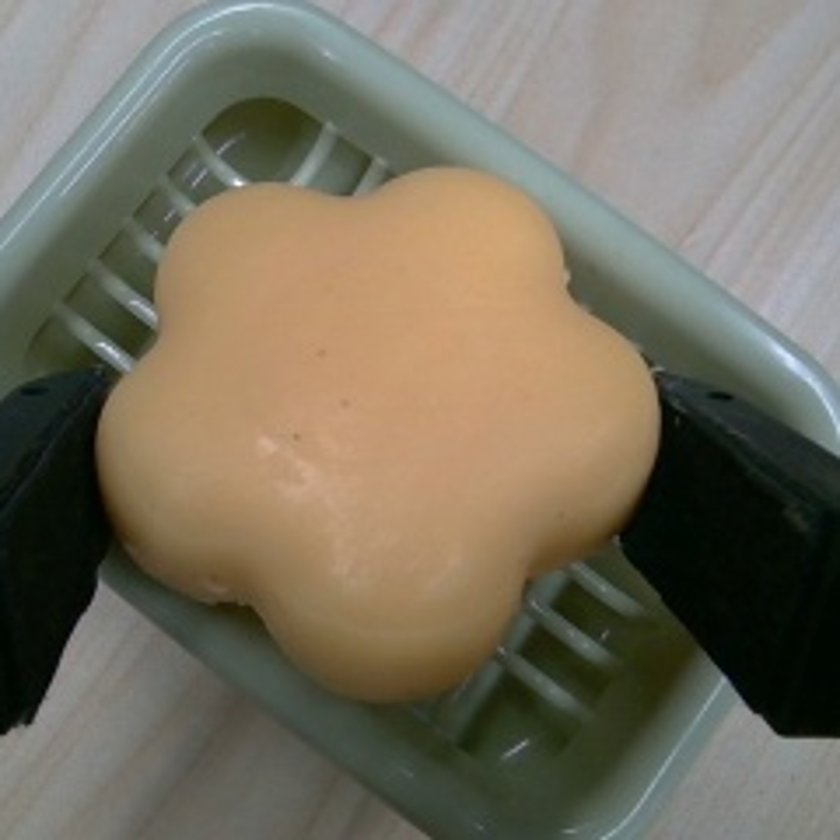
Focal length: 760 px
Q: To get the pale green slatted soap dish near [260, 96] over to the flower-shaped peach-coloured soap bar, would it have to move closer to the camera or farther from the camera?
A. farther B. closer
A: B. closer
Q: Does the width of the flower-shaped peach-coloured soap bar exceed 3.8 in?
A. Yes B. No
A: B. No
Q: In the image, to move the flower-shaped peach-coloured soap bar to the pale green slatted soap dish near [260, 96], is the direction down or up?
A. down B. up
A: B. up
